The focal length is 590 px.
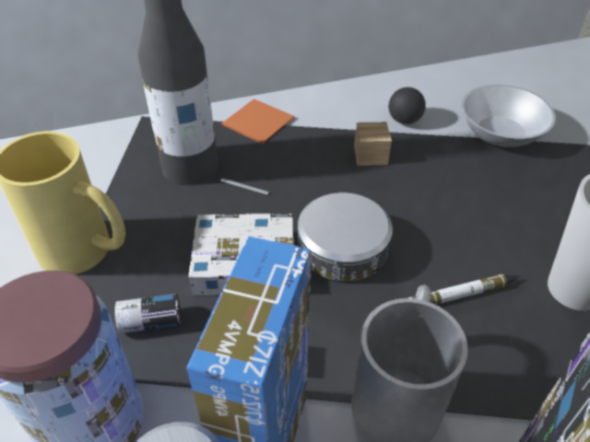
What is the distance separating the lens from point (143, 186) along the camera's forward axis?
616 millimetres

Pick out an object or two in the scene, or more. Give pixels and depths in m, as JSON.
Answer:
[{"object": "mug", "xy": [57, 202], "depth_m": 0.475}, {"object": "box", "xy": [256, 347], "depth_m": 0.282}, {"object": "ball", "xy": [407, 105], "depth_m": 0.662}, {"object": "battery", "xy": [147, 313], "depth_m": 0.478}]

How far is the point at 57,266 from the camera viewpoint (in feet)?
1.723

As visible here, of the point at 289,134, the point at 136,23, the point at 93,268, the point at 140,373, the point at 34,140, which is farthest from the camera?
the point at 136,23

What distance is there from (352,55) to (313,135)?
0.372 m

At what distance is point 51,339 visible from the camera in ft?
1.075

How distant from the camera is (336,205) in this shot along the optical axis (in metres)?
0.547

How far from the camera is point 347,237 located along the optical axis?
52.0cm

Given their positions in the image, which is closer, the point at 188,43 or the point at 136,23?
the point at 188,43

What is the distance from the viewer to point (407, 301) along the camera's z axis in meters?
0.403

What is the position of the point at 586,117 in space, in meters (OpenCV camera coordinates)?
(0.346, -0.123, 0.704)

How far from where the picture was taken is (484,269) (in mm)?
541

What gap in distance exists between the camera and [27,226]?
493 millimetres

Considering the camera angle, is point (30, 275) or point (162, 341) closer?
point (30, 275)

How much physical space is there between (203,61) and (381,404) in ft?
1.099

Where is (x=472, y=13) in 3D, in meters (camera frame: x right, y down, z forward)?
(0.301, -0.352, 1.005)

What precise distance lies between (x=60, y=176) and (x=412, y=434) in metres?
0.324

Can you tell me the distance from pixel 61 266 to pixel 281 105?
32.7 cm
